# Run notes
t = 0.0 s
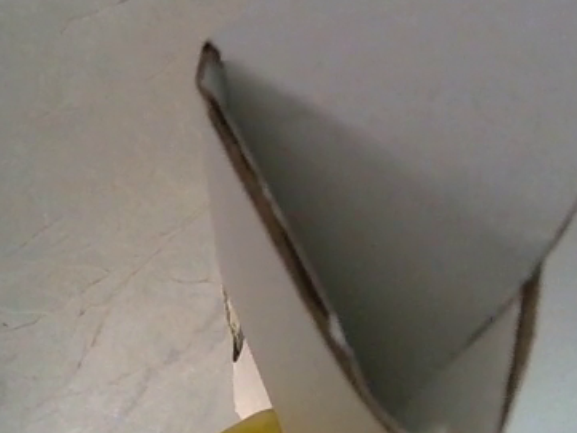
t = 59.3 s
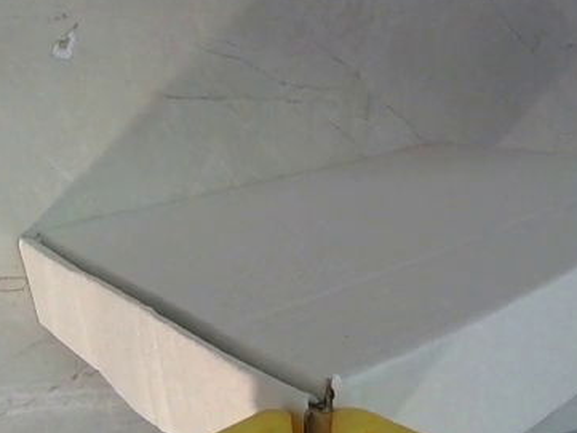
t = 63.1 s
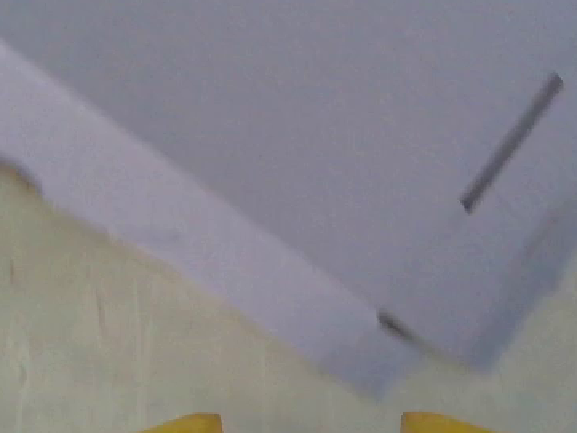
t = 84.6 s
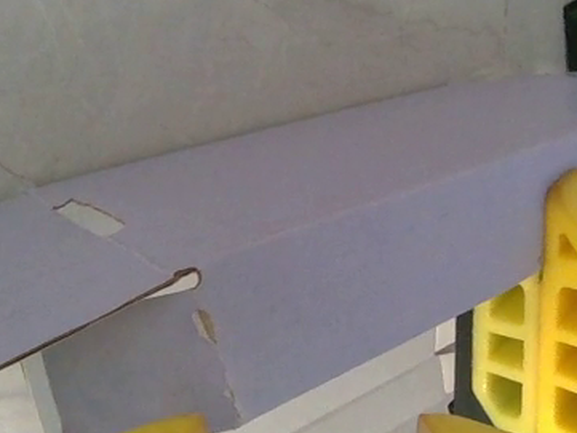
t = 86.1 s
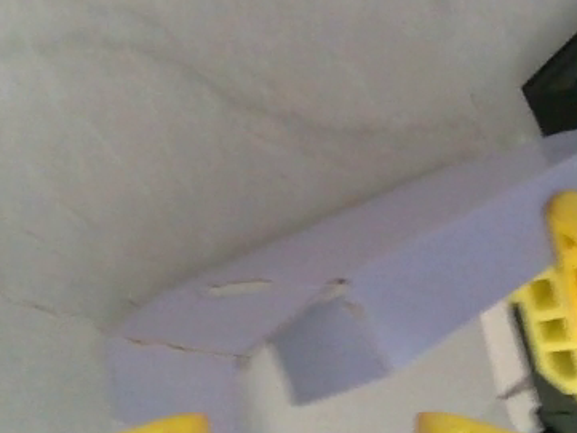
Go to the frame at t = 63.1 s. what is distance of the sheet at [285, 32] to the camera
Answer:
I'd say 16cm.
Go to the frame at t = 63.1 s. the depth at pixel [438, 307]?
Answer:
Looks like 20cm.
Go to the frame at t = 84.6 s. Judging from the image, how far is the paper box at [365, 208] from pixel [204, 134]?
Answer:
Just about 14cm.
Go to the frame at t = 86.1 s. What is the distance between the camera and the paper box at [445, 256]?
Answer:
That's 18cm.
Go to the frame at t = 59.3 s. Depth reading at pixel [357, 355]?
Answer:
Somewhere near 10cm.
